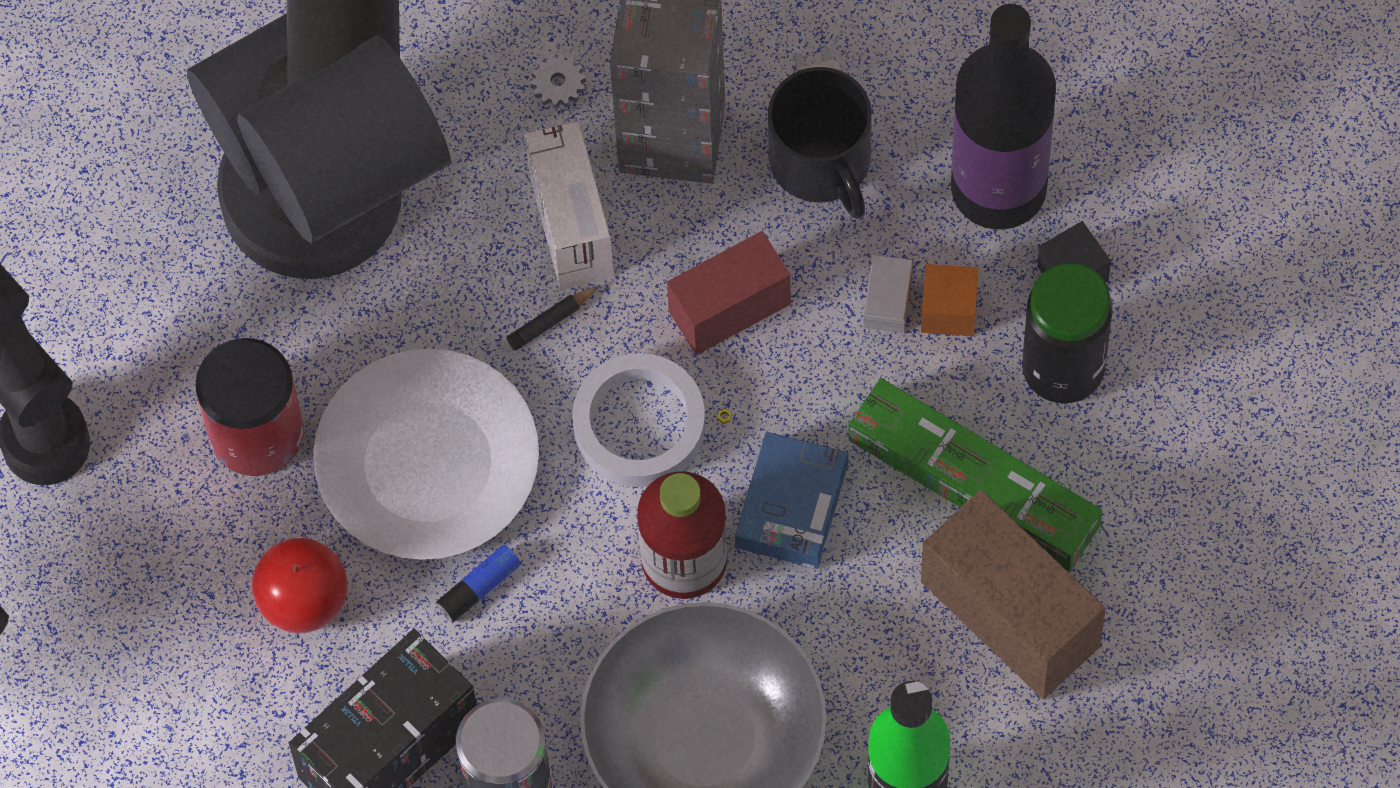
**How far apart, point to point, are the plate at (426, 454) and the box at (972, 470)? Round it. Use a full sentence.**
The estimated distance from the box at (972, 470) to the plate at (426, 454) is 0.4 metres.

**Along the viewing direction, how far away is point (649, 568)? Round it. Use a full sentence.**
From the lens, point (649, 568) is about 4.3 metres away.

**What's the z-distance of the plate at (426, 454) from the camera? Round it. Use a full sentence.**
Relative to the camera, the plate at (426, 454) sits at a depth of 4.4 metres.

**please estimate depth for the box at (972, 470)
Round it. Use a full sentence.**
Along the camera's viewing axis, the box at (972, 470) is 4.4 metres out.

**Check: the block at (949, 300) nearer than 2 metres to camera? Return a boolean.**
False

